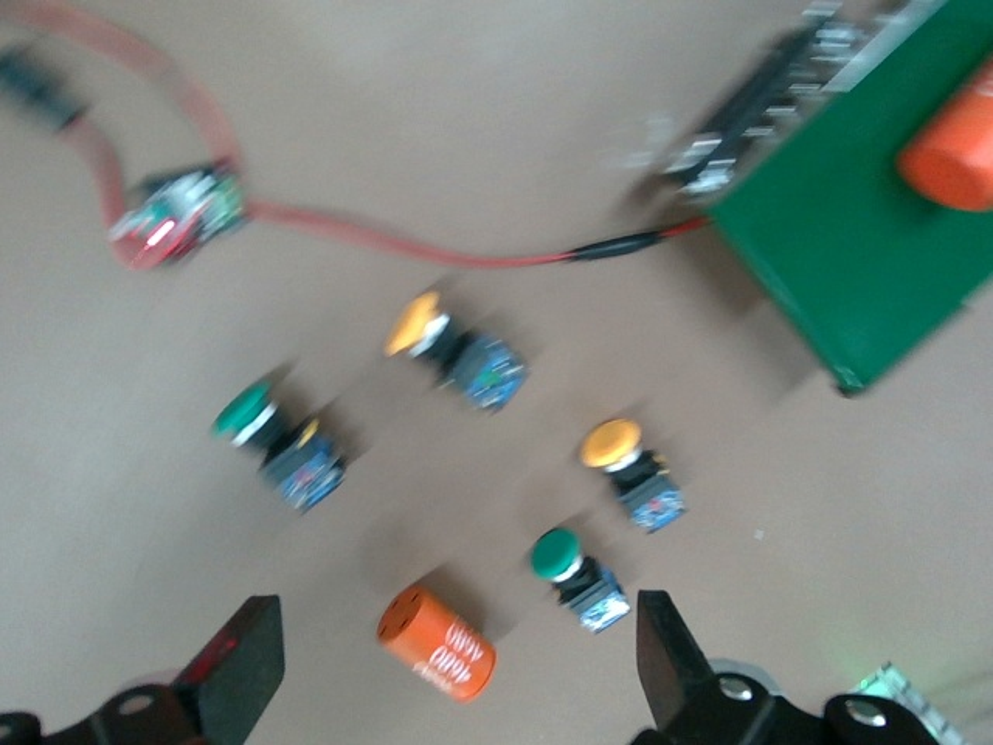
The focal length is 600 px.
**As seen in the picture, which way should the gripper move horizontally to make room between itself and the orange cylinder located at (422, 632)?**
right

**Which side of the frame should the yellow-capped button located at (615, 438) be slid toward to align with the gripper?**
left

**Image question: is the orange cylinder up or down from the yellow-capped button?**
down

